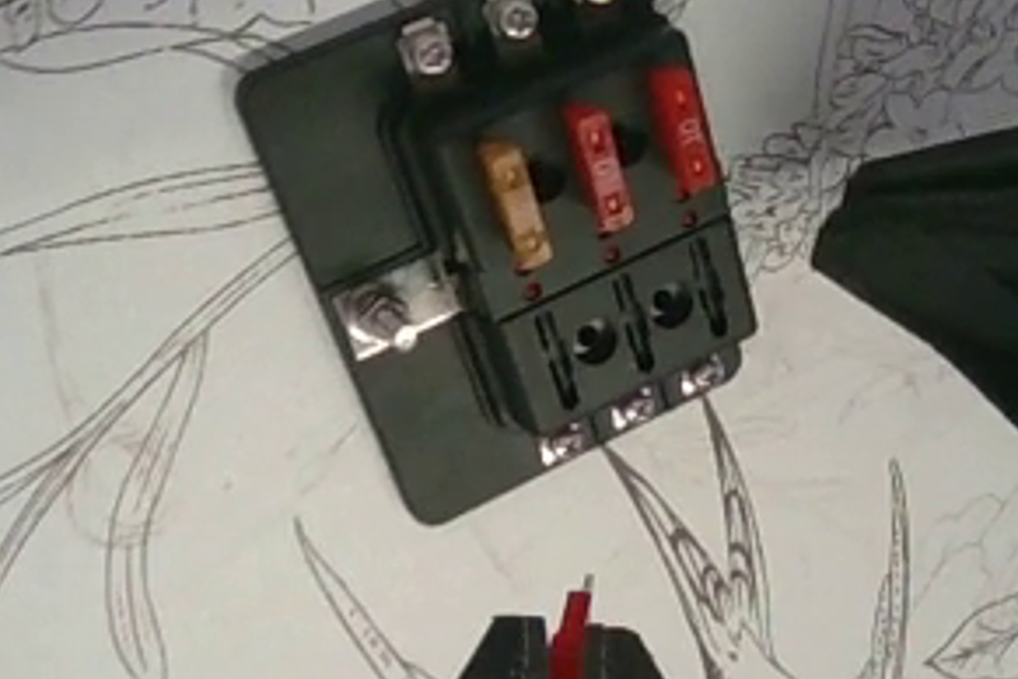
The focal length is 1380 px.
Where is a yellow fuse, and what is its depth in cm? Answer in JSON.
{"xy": [502, 162], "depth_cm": 20.7}
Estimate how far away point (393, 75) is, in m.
0.218
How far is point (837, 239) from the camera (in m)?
0.229
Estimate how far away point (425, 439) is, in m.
0.244
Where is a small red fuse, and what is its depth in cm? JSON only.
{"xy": [596, 155], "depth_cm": 21.0}
